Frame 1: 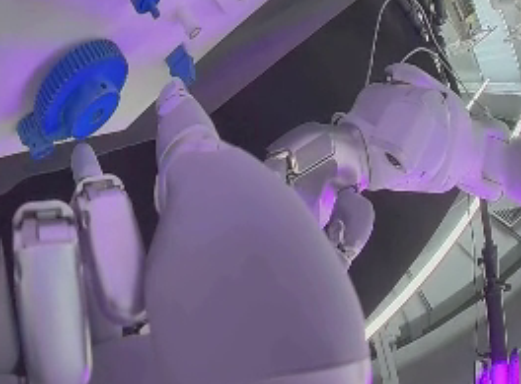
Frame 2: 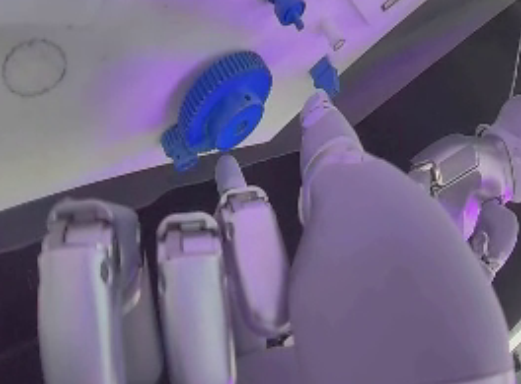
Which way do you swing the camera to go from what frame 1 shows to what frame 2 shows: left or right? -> Left
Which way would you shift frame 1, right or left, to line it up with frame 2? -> Right
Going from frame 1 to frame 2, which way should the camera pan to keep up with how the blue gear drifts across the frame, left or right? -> Right
